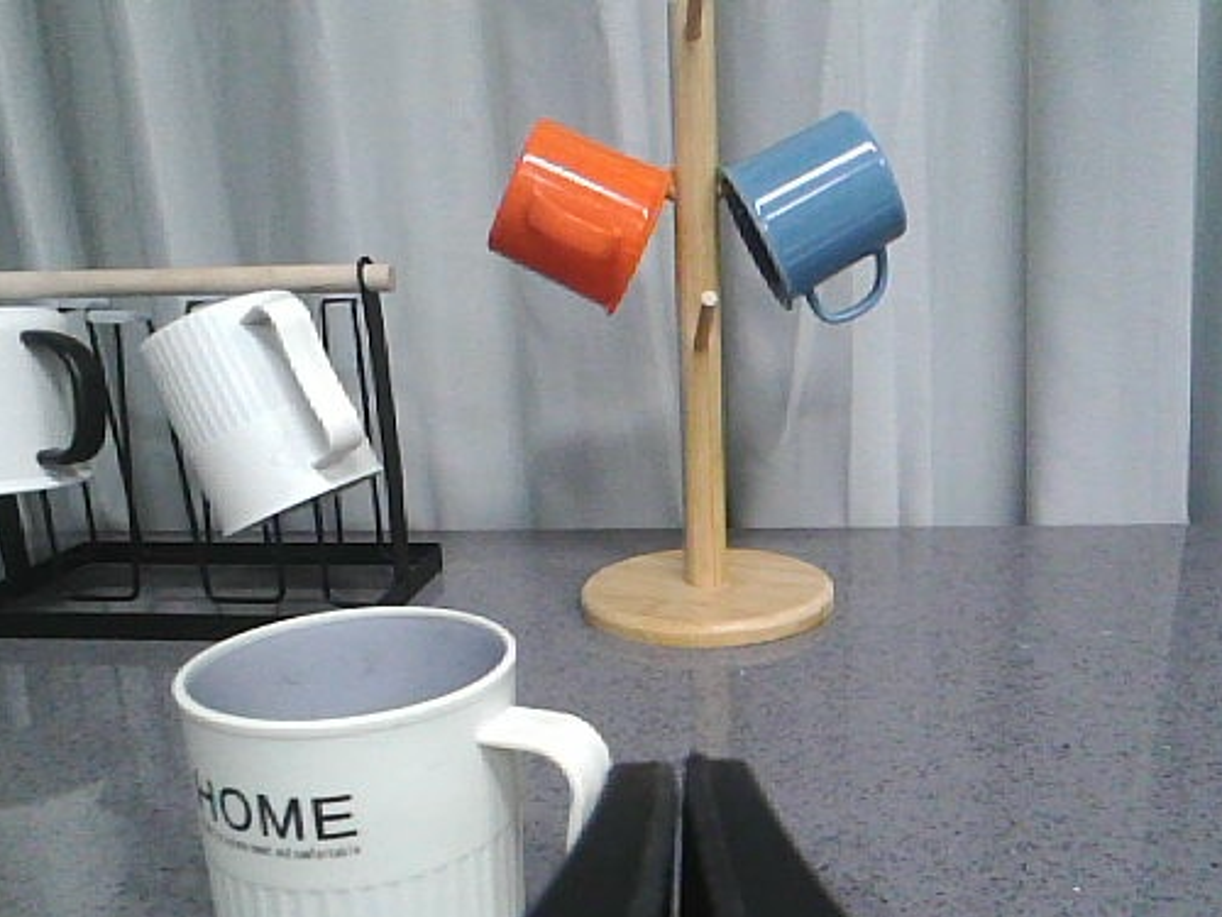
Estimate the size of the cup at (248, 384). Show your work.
True size ~ 9.5 cm
Edges: (213, 305), (300, 501)
Size in pixels = sqrt((300 - 213)**2 + (501 - 305)**2) = 214 px
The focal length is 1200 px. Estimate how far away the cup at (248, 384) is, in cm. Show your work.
Depth = focal length * true size / size in pixels = 1200 * 9.5 / 214 = 53.3 cm
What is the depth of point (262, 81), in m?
0.75
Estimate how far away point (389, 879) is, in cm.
27.7
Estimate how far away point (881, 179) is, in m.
0.56
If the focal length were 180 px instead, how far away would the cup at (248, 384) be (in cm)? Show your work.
Depth = focal length * true size / size in pixels = 180 * 9.5 / 214 = 8.0 cm
